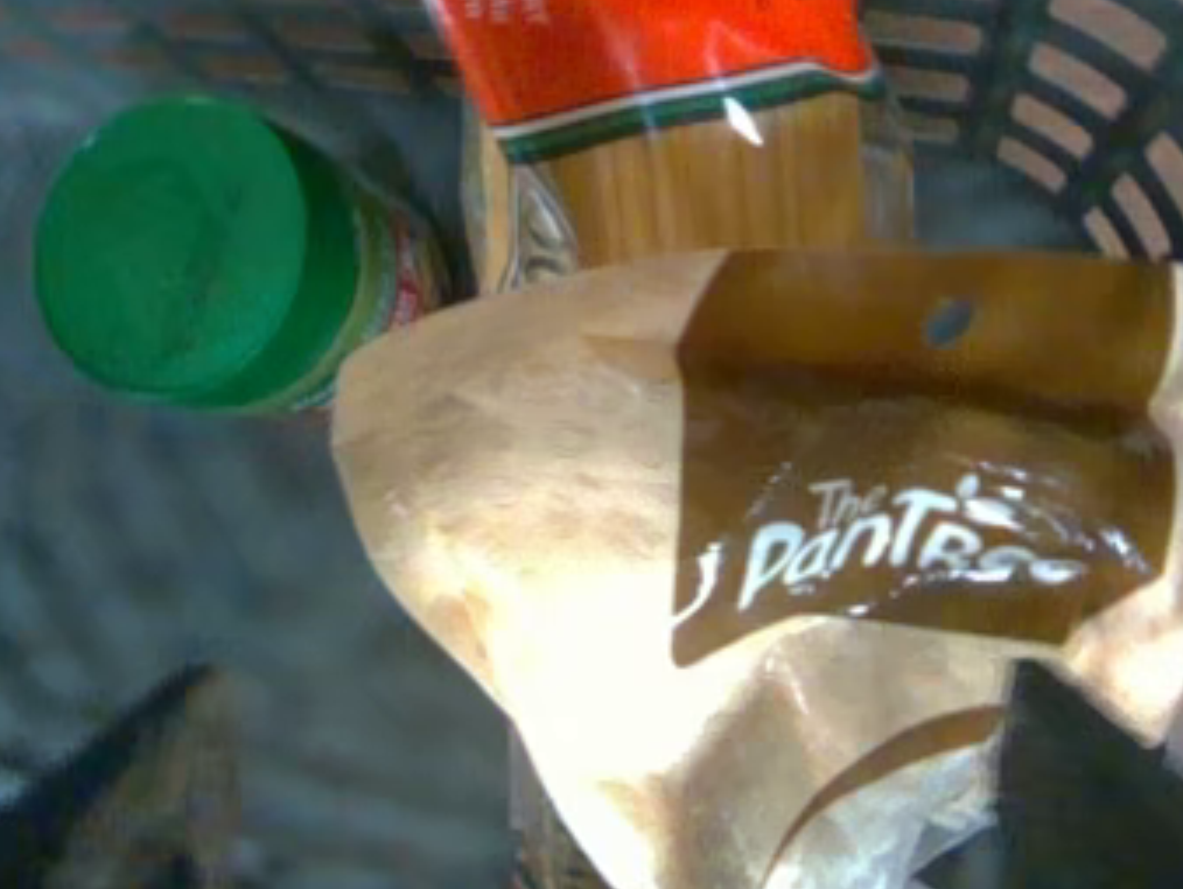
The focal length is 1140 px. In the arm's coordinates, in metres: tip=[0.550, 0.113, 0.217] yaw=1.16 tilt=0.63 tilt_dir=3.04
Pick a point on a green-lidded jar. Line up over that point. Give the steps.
Green-lidded jar: at (232, 260)
Spot straight below the gripper: (691, 661)
Offset right in the picture ≈ -0.104 m
Offset up in the picture ≈ 0.064 m
Picture right, in the arm's axes = (cos(yaw), sin(yaw)) = (cos(1.16), sin(1.16)) = (0.399, 0.917)
Picture up, in the arm's axes = (-sin(yaw), cos(yaw)) = (-0.917, 0.399)
Move = offset right · picture right + offset up · picture up = -0.104 · (0.399, 0.917) + 0.064 · (-0.917, 0.399) = (-0.100, -0.070) m
Target = tip + move = (0.550, 0.113) + (-0.100, -0.070) = (0.450, 0.043) m
Length of the move = √((-0.100)² + (-0.070)²) = 0.122 m
Lined up to begin with (within 0.02 m)? 0.122 ≥ 0.02, so no
